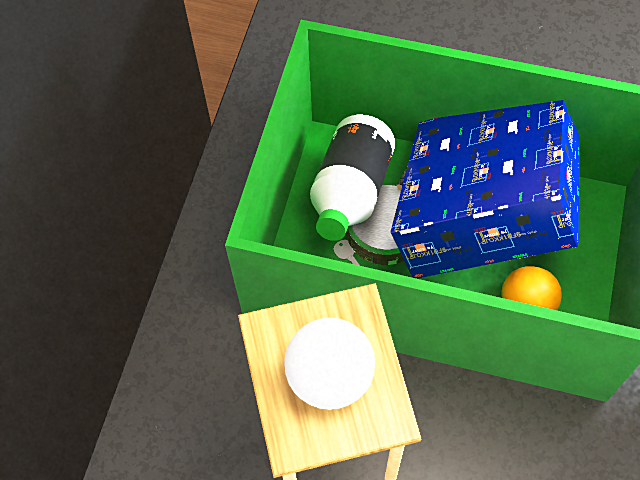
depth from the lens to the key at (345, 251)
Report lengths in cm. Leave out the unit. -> 101.7
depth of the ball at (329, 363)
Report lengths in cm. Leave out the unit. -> 58.2
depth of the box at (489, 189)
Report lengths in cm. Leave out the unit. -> 87.2
